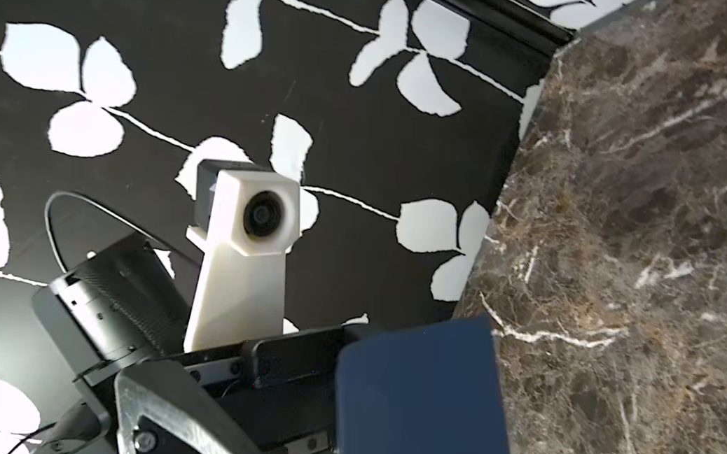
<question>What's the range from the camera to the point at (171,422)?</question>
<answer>around 0.140 m</answer>
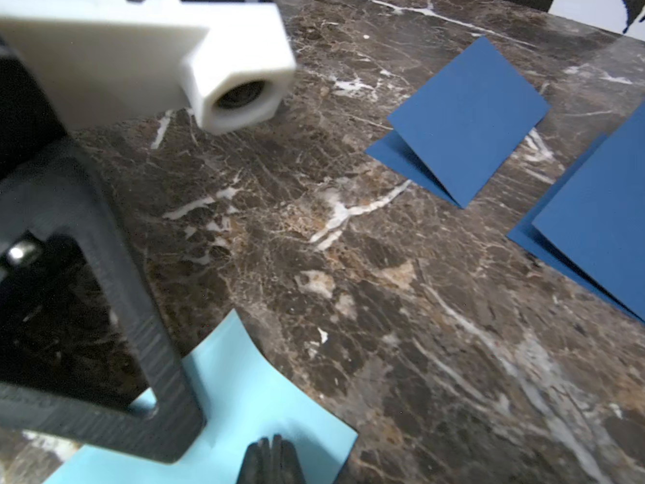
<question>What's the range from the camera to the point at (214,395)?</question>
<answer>around 0.104 m</answer>
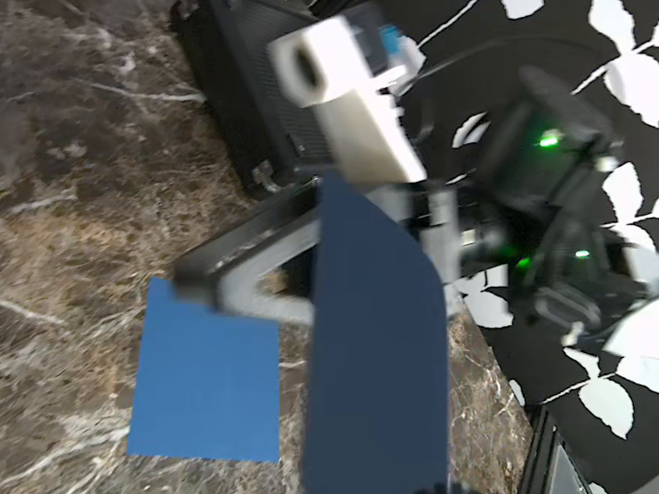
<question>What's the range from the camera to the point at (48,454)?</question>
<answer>around 0.335 m</answer>
